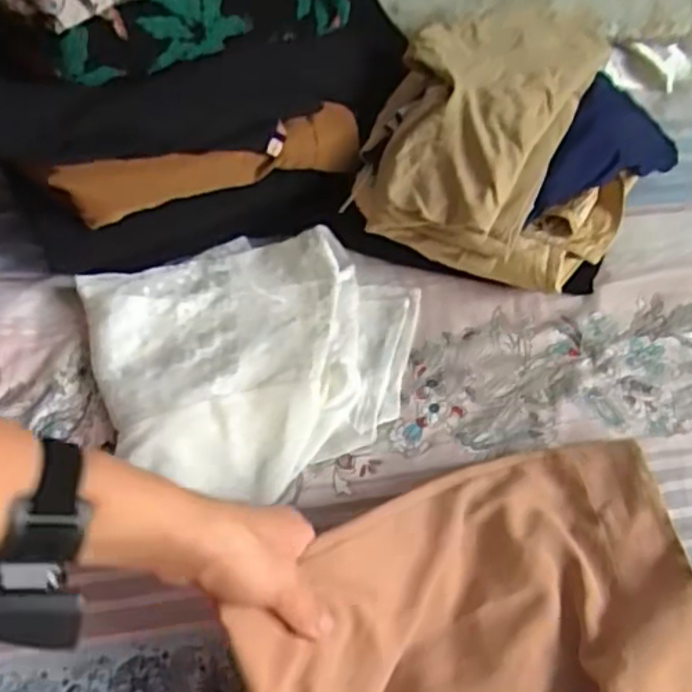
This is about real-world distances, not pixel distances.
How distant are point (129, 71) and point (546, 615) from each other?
495 mm

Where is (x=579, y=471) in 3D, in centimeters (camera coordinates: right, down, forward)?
(17.6, 9.5, 57.4)

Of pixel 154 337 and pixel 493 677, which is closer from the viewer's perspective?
pixel 493 677

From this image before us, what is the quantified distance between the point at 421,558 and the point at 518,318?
0.819 ft

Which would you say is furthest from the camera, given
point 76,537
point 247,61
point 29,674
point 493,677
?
point 247,61

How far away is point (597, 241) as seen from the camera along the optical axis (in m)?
0.669

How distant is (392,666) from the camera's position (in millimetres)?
489

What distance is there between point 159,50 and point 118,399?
273 millimetres

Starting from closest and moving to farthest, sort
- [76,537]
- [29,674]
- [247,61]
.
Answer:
[76,537], [29,674], [247,61]

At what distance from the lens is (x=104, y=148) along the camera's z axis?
0.625 metres

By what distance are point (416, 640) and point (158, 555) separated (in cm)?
19.6

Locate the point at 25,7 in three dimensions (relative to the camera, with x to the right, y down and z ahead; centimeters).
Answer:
(-22.1, -23.5, 56.4)

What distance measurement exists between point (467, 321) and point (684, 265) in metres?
0.211

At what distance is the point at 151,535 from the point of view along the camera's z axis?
15.52 inches

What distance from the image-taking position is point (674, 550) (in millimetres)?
526

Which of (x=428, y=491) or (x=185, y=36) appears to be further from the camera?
(x=185, y=36)

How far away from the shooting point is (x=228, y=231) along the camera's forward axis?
28.00 inches

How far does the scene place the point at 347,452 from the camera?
0.613 metres

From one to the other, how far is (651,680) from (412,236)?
15.25 inches

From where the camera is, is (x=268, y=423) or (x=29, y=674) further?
(x=268, y=423)

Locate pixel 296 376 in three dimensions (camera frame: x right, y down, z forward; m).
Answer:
(-0.040, 0.025, 0.638)

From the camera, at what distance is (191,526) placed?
0.404 metres

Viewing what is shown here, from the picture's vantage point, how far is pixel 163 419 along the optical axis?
2.011 ft
